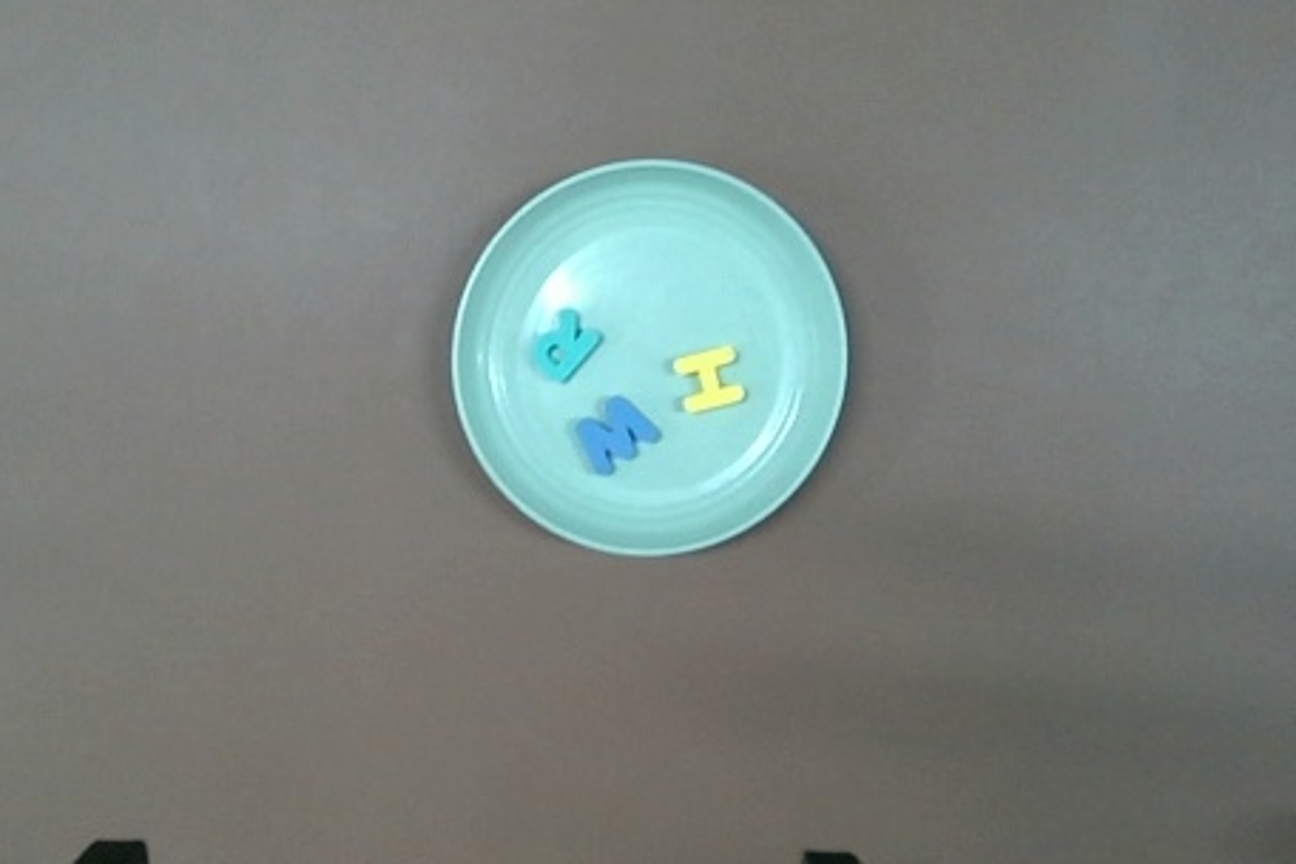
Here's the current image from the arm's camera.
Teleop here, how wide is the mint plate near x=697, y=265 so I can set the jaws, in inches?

7.9 in

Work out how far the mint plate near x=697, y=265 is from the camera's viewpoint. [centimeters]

56.8 cm

